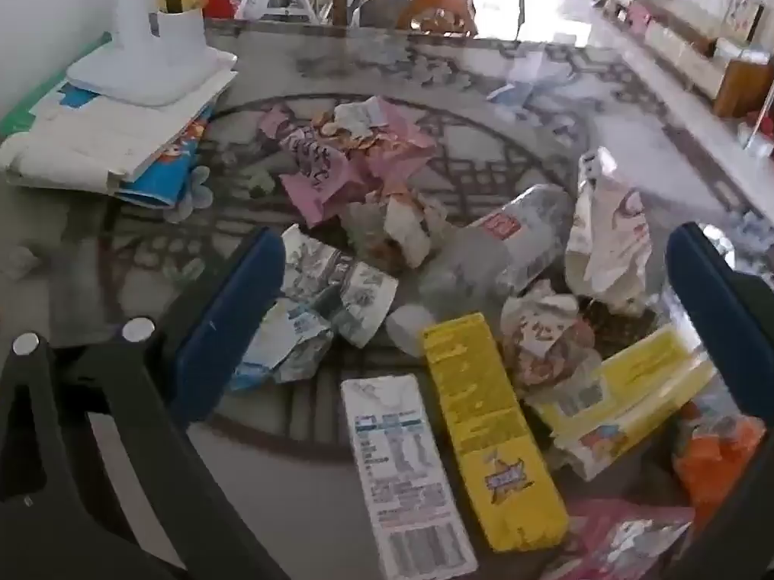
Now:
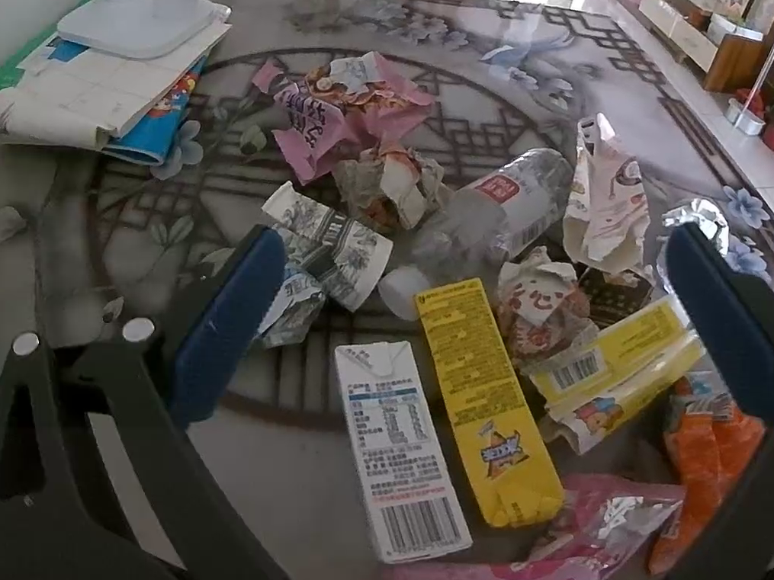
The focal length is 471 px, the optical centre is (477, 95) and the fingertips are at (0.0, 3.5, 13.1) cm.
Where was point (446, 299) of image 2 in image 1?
[450, 334]
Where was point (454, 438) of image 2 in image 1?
[458, 466]
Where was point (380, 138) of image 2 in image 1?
[384, 180]
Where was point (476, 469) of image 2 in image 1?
[481, 495]
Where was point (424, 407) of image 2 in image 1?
[429, 437]
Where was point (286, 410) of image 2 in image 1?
[297, 442]
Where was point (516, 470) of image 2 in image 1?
[521, 496]
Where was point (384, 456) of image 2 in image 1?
[390, 484]
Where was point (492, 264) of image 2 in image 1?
[496, 298]
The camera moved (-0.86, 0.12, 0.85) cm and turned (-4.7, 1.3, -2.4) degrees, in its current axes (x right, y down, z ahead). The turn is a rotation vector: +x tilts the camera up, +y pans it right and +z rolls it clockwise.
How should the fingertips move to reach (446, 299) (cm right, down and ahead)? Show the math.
In image 1: (450, 334)
Lens distortion: too large to triangulate
Depth by eye ≈ 22.7 cm
Right of the camera ≈ -1.6 cm
Down from the camera ≈ 10.6 cm
Offset = (right, down, depth) - fingertips = (-1.6, 10.6, 22.7) - (0.0, 3.5, 13.1) = (-1.6, 7.1, 9.6) cm
Is that point where the fingertips would close? no
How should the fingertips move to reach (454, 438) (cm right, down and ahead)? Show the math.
In image 1: (458, 466)
Lens distortion: too large to triangulate
Depth by eye ≈ 18.1 cm
Right of the camera ≈ -1.1 cm
Down from the camera ≈ 16.5 cm
Offset = (right, down, depth) - fingertips = (-1.1, 16.5, 18.1) - (0.0, 3.5, 13.1) = (-1.1, 13.0, 5.0) cm
Is that point where the fingertips would close? no
